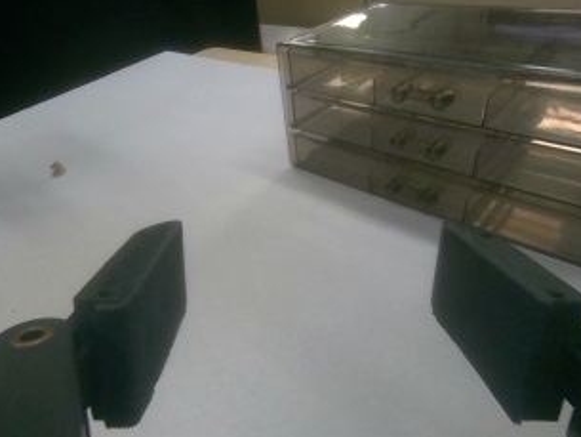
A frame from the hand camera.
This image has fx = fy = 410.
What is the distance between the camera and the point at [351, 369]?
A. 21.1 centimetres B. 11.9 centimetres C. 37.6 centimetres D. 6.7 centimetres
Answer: A
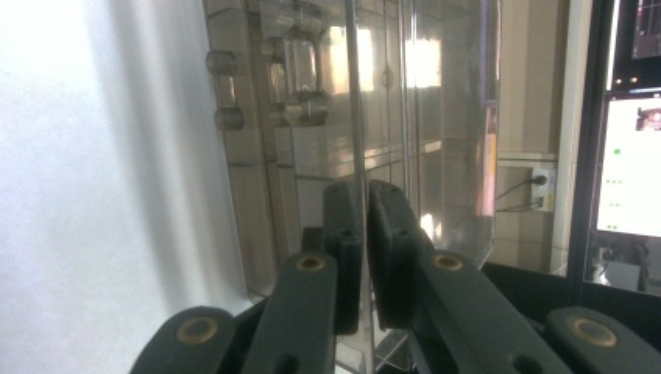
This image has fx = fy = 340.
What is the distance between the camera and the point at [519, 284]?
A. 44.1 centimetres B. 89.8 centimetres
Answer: B
